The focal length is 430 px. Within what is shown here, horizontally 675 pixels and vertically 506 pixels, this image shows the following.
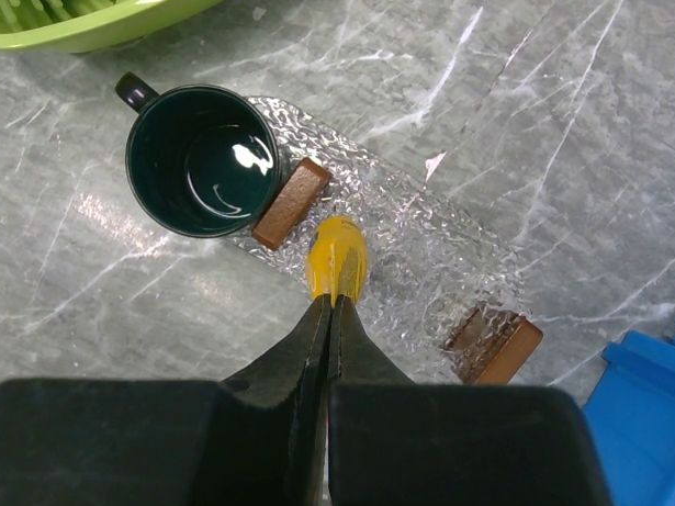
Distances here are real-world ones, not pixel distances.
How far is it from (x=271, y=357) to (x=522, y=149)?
0.316 m

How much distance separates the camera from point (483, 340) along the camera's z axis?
0.285 meters

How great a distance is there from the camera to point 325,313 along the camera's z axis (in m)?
0.124

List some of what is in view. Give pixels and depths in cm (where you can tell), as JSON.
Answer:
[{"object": "clear textured tray", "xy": [428, 256]}, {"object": "yellow toothpaste tube", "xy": [337, 258], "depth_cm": 14.5}, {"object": "dark green mug", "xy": [203, 173], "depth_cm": 32.8}]

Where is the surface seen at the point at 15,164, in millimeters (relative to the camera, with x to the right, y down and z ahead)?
(-250, -69, 339)

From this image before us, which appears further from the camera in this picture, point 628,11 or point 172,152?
point 628,11

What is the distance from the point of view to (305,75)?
0.333m

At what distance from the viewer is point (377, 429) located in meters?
0.031

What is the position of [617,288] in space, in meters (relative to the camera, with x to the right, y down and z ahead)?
(0.235, 0.030, 0.354)

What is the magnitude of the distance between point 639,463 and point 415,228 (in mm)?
226

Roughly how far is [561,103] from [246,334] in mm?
314

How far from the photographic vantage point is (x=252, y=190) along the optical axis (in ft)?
1.080

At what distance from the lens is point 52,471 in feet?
0.100

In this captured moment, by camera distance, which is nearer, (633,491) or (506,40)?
(633,491)

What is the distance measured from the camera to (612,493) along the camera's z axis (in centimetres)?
29.5

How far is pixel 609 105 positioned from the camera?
0.338m

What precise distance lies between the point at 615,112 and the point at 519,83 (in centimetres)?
8.2

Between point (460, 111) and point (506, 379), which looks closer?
point (506, 379)
